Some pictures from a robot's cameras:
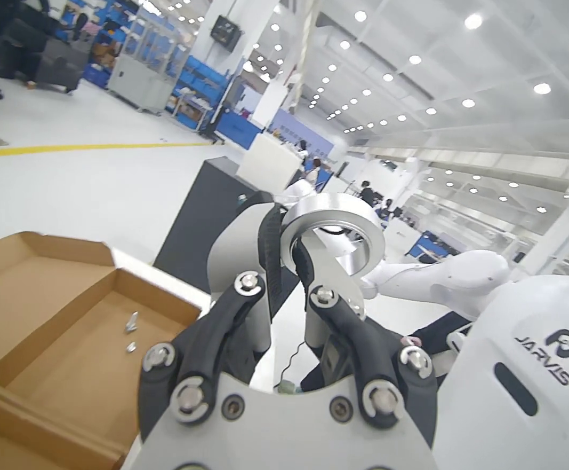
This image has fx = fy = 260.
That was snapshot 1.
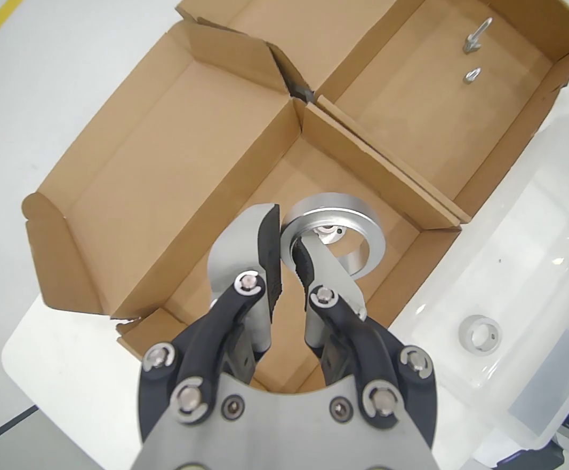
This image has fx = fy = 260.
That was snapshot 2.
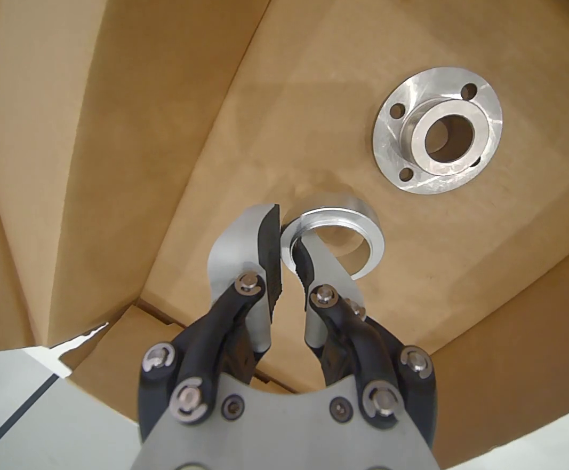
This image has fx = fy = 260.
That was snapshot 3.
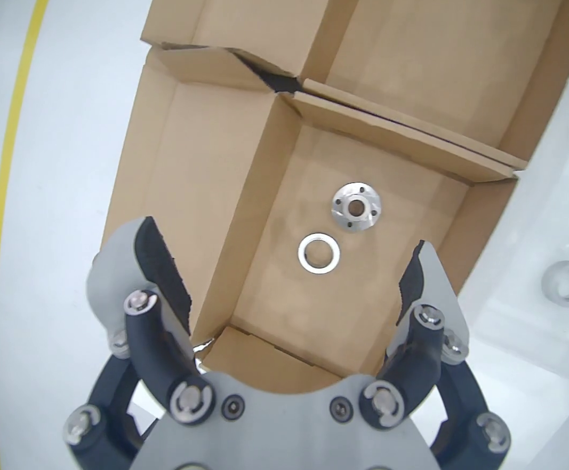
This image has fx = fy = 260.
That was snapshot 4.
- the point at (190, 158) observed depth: 0.32 m
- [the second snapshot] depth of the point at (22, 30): 1.03 m
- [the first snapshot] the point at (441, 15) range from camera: 4.43 m
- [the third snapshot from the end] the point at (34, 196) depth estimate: 0.36 m
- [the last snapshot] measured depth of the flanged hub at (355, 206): 0.30 m
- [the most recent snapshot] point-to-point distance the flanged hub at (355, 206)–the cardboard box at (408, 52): 0.18 m
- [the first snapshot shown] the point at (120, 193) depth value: 2.36 m
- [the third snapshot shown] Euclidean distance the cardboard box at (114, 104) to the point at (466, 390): 0.23 m
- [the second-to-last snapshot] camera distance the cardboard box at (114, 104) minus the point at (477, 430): -0.04 m
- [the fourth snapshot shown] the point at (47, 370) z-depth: 1.51 m
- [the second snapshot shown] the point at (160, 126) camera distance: 0.34 m
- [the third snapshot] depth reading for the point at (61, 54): 0.08 m
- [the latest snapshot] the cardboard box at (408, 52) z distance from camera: 0.26 m
